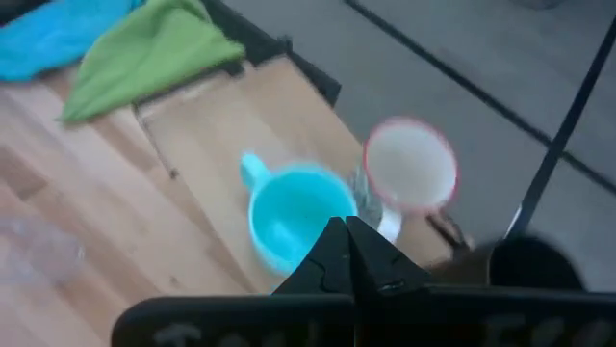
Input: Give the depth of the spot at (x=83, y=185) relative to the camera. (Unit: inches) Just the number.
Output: 18.1
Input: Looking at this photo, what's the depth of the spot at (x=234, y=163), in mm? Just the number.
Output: 356
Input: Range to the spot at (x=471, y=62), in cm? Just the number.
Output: 197.7
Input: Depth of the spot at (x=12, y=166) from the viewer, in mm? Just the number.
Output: 451
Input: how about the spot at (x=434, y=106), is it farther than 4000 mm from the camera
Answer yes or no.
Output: no
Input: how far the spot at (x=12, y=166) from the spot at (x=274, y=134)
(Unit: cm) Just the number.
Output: 39.8
